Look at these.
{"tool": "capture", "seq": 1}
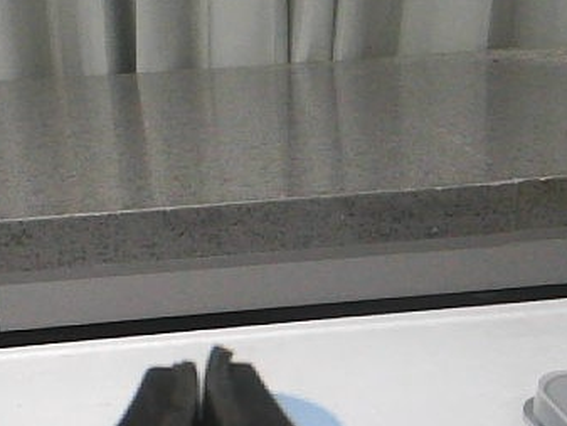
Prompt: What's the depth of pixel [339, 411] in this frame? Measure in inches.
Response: 19.3 inches

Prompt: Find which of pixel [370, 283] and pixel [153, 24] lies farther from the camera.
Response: pixel [153, 24]

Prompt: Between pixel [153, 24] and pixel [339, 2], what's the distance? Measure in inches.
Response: 10.3 inches

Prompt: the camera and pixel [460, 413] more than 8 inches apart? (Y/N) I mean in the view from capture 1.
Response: Y

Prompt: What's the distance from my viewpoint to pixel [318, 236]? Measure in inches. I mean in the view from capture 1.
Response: 22.9 inches

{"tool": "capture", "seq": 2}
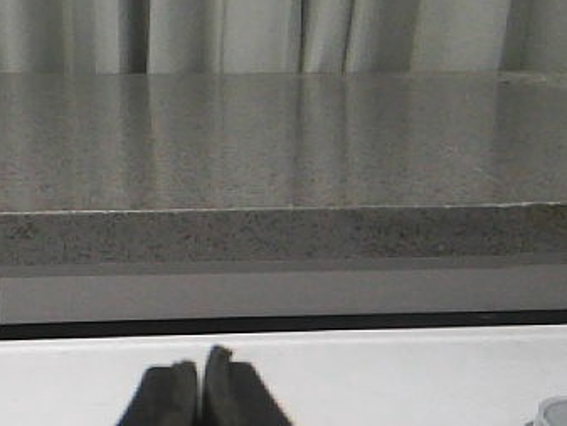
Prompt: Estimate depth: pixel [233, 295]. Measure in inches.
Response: 23.2 inches

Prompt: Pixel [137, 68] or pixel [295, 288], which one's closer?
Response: pixel [295, 288]

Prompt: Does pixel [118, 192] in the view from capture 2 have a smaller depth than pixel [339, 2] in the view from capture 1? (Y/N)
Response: Y

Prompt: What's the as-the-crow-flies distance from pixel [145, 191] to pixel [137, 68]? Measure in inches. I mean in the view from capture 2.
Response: 24.1 inches

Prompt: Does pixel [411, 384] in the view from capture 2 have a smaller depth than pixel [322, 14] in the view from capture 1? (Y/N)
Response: Y

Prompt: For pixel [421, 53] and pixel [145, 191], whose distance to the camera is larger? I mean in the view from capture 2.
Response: pixel [421, 53]

